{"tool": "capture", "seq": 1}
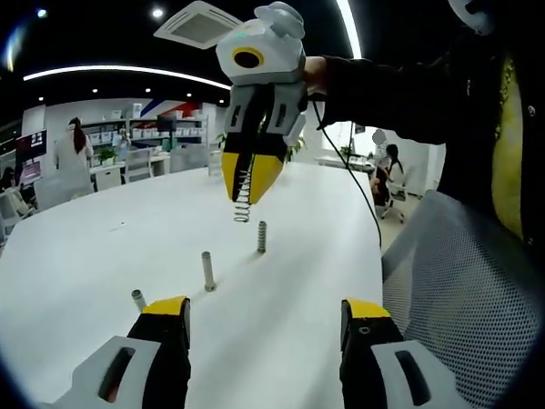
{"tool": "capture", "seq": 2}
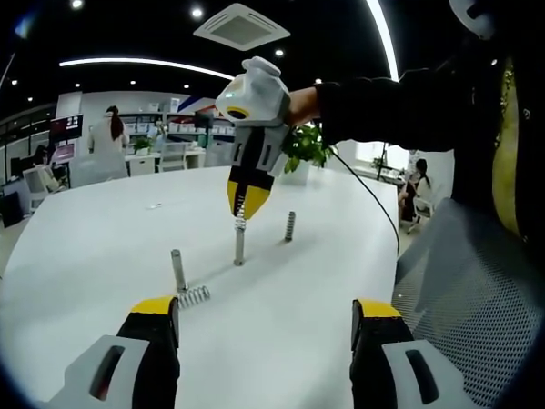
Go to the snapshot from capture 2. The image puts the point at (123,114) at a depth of 363.6 cm.
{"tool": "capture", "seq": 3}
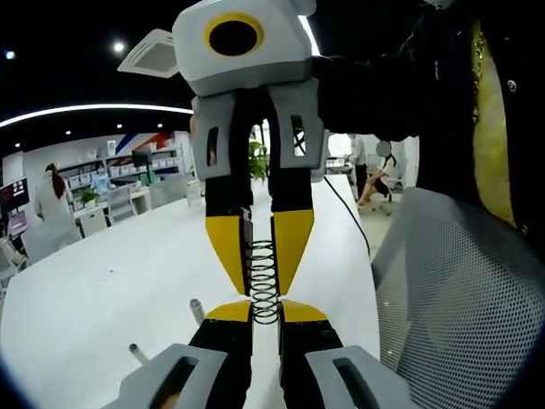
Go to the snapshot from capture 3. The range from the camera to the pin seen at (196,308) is 19.5 cm.
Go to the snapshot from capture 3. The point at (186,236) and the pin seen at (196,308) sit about 42.4 cm from each other.
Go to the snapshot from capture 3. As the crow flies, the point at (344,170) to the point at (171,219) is 290.9 cm.
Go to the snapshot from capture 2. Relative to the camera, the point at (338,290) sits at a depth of 24.3 cm.
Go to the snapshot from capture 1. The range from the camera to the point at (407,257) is 27.7 cm.
